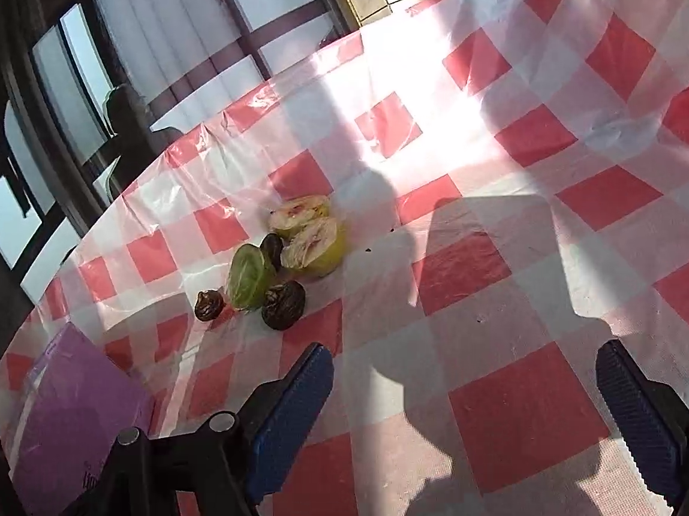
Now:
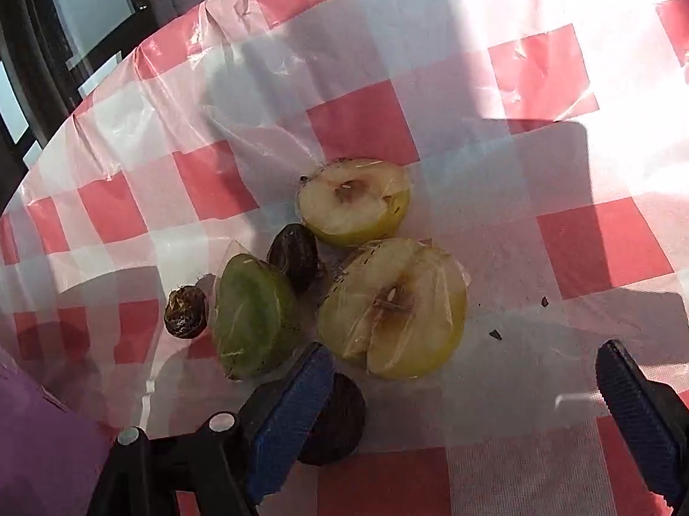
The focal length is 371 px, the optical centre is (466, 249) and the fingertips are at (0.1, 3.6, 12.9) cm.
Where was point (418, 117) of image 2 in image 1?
[327, 166]
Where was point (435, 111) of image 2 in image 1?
[335, 160]
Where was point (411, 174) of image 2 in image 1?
[331, 197]
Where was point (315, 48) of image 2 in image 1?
[266, 140]
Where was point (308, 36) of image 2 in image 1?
[262, 134]
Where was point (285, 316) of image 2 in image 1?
[266, 266]
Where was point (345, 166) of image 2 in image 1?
[294, 201]
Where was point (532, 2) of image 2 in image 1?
[370, 86]
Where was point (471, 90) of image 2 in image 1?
[351, 144]
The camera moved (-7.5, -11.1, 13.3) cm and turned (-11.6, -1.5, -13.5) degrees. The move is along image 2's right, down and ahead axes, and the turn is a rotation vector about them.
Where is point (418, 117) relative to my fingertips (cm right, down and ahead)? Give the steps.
In image 1: (327, 166)
Lens distortion: too large to triangulate
Depth by eye ≈ 20.4 cm
Right of the camera ≈ -2.7 cm
Down from the camera ≈ -7.6 cm
Offset = (right, down, depth) − fingertips = (-2.7, -7.6, 20.4) − (0.1, 3.6, 12.9) = (-2.8, -11.2, 7.5) cm
Between the fingers? no
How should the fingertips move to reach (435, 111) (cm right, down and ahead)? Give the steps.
In image 1: (335, 160)
Lens distortion: too large to triangulate
Depth by eye ≈ 20.2 cm
Right of the camera ≈ -1.8 cm
Down from the camera ≈ -7.9 cm
Offset = (right, down, depth) − fingertips = (-1.8, -7.9, 20.2) − (0.1, 3.6, 12.9) = (-1.9, -11.5, 7.3) cm
Between the fingers? no
